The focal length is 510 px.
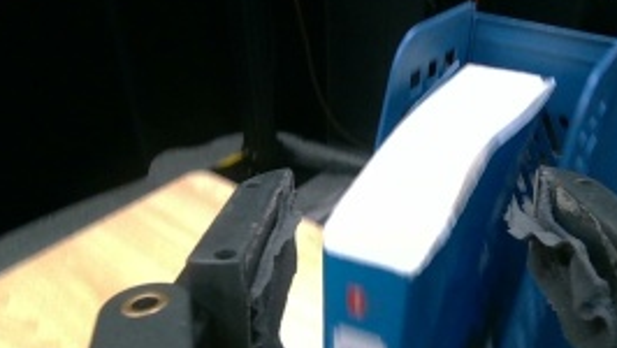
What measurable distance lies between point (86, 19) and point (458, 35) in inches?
48.03

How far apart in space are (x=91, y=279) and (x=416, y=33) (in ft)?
1.33

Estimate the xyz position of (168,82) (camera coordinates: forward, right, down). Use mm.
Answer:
(1513, -399, -265)

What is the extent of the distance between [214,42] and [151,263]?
3.838 ft

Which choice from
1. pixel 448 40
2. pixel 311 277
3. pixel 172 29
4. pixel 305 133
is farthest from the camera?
pixel 305 133

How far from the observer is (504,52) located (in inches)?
10.60

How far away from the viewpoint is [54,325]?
1.491 feet

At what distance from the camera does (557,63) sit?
253mm

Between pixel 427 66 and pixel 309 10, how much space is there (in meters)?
1.29

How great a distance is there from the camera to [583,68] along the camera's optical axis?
245mm

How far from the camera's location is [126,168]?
1.55 meters

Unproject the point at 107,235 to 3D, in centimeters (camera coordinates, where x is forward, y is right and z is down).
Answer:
(55.7, -20.8, 6.4)

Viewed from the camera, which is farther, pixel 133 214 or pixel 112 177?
pixel 112 177

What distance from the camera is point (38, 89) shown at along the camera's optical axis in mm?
1268

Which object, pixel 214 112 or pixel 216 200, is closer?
pixel 216 200

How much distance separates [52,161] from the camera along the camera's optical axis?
1371mm

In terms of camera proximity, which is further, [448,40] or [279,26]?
[279,26]

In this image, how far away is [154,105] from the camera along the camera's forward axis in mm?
1522

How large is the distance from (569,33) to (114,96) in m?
1.34

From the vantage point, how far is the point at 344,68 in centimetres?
152.1

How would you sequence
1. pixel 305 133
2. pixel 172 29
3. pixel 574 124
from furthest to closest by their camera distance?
pixel 305 133
pixel 172 29
pixel 574 124

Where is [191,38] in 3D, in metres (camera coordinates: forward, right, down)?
(1.509, -0.333, -0.394)

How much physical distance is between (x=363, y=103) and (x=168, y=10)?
605 mm
